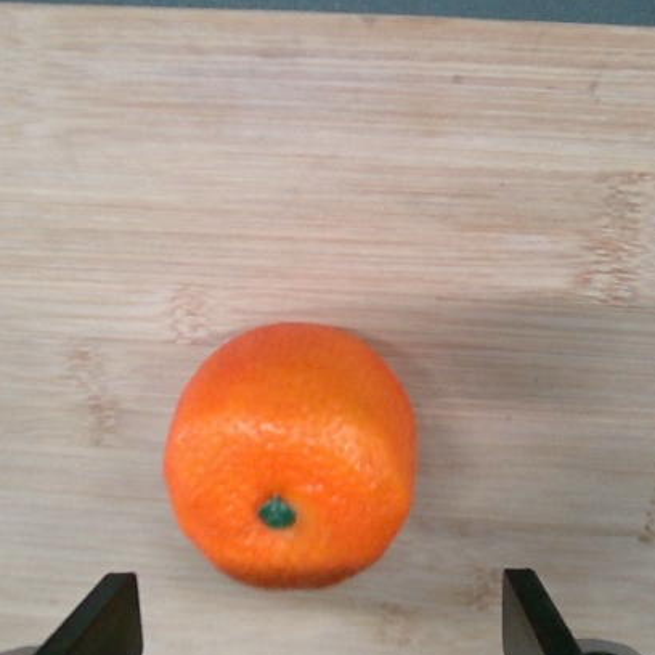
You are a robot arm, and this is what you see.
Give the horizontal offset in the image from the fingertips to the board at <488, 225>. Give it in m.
Estimate: 0.046 m to the right.
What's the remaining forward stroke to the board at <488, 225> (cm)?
Roughly 2.0 cm.
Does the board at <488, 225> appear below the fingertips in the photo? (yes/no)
No.
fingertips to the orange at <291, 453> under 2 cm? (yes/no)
no
